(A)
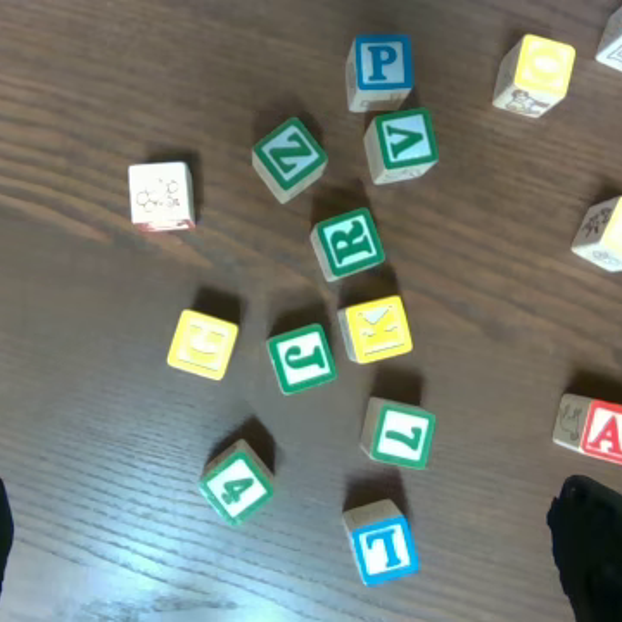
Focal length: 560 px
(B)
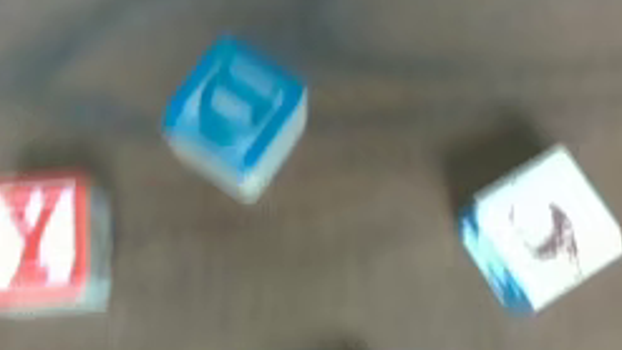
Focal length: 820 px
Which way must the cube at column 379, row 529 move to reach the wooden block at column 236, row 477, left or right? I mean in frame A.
left
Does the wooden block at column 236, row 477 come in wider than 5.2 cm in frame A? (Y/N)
N
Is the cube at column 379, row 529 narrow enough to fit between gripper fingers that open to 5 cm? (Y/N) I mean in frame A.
Y
